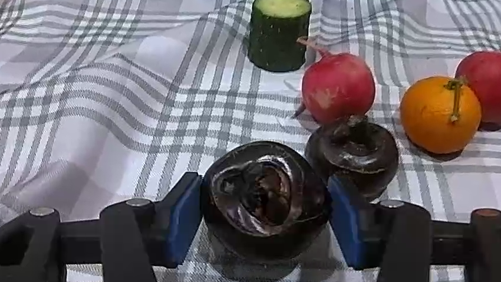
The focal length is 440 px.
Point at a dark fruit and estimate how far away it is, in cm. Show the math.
Pixel: (267, 211)
Opposite edges: (221, 158), (308, 245)
Apparent size = sqrt((308 - 221)^2 + (245 - 158)^2) = 123 px
Physical size ≈ 4.0 cm
Depth = focal length * physical size / apparent size = 440 * 4.0 / 123 = 14.3 cm
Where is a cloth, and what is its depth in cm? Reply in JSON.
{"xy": [27, 107], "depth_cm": 19.1}
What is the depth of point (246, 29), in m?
0.283
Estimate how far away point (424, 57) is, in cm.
28.0
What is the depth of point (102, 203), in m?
0.173
